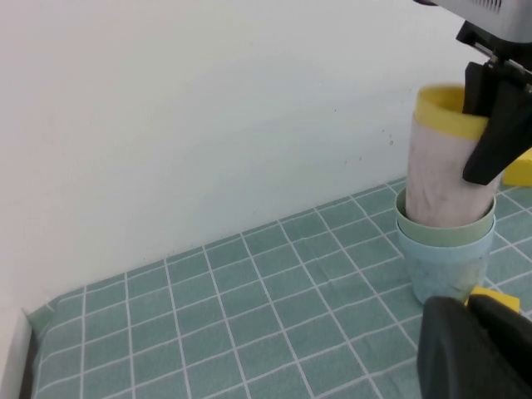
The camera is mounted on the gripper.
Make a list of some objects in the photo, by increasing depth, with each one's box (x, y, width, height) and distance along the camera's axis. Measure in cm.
1. green cup: [395, 189, 101, 58]; 38.7 cm
2. light blue cup: [397, 217, 98, 86]; 41.0 cm

